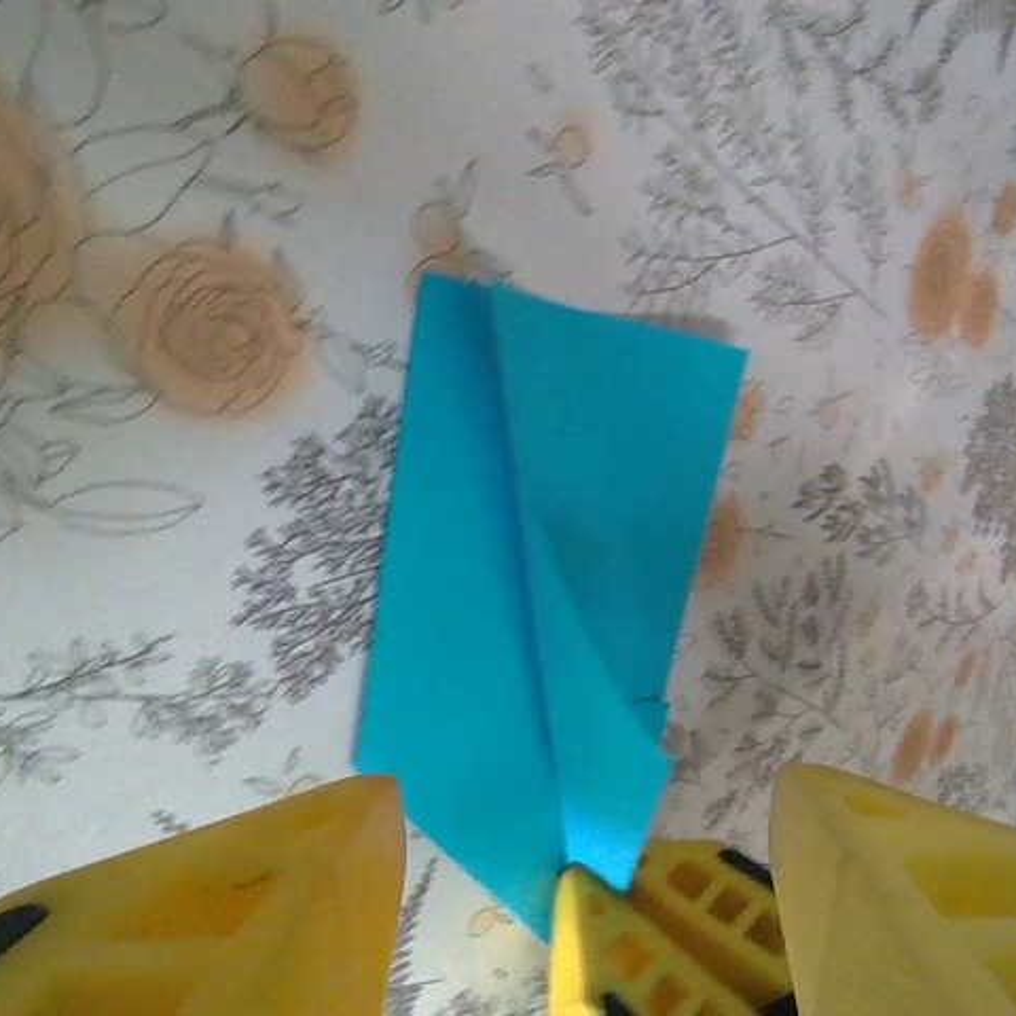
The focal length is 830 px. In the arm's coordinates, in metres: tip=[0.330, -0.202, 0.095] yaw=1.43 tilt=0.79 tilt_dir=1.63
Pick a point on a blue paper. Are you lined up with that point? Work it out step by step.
Blue paper: at (523, 551)
Spot straight below the gripper: (274, 609)
Error right in the image: about 0.057 m
Error up in the image: about -0.003 m
Image right, in the arm's axes = (cos(yaw), sin(yaw)) = (cos(1.43), sin(1.43)) = (0.140, 0.990)
Image up, in the arm's axes = (-sin(yaw), cos(yaw)) = (-0.990, 0.140)
Move = error right * image right + error up * image up = 0.057 * (0.140, 0.990) + (-0.003) * (-0.990, 0.140) = (0.011, 0.056) m
Goal = tip + move = (0.330, -0.202) + (0.011, 0.056) = (0.341, -0.146) m
Length of the move = sqrt(0.011^2 + 0.056^2) = 0.057 m
Lined up (within 0.02 m)? 0.057 >= 0.02, so no
